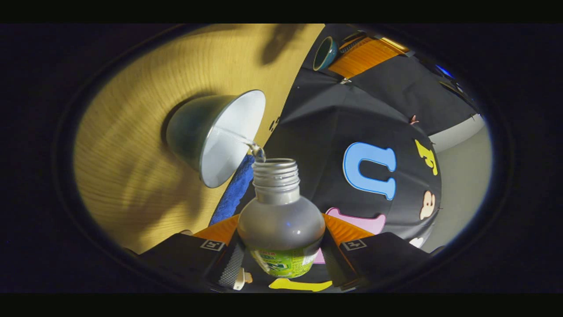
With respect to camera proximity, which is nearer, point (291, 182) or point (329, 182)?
point (291, 182)

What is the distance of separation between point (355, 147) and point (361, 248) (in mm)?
647

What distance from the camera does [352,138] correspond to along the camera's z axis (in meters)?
0.63

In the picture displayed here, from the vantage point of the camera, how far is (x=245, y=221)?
96 millimetres

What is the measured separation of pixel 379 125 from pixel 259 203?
31.27 inches

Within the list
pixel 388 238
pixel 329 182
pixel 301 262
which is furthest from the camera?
pixel 329 182

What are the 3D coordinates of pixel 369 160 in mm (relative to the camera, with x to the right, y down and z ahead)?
(427, -64, 579)

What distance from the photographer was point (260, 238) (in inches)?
3.41

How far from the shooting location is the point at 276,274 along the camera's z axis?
109 millimetres

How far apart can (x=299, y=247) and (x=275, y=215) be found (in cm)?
3.1

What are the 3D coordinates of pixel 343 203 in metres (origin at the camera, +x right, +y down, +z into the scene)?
(0.243, 0.130, 0.492)

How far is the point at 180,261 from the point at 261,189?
0.07 meters

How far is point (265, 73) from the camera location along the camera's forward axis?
173mm

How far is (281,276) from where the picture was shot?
109 mm

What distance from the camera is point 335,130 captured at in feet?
2.10

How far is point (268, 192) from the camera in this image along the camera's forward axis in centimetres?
9.2

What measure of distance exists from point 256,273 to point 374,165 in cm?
70.5

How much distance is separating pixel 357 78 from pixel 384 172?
61.5 centimetres

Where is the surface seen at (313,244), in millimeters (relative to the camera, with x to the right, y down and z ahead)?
(26, 59, 91)

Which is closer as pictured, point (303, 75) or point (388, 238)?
point (388, 238)

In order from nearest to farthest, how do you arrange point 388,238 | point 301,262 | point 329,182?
point 388,238 → point 301,262 → point 329,182

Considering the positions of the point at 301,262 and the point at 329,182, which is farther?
the point at 329,182

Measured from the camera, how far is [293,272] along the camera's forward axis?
10.4 centimetres
